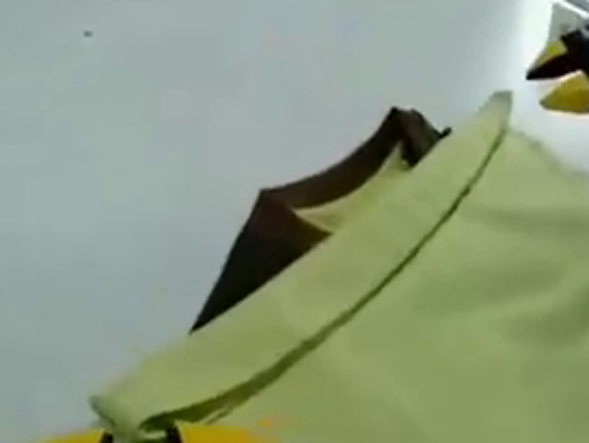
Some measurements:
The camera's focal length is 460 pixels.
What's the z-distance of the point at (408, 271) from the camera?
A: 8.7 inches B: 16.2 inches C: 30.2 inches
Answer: A
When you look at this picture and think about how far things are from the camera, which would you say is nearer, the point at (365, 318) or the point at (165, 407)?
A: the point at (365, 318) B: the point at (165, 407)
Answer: B
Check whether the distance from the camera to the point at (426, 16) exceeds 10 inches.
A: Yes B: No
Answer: A
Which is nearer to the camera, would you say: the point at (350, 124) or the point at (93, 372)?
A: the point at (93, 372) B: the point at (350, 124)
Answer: A
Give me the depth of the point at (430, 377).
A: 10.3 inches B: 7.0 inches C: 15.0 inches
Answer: B
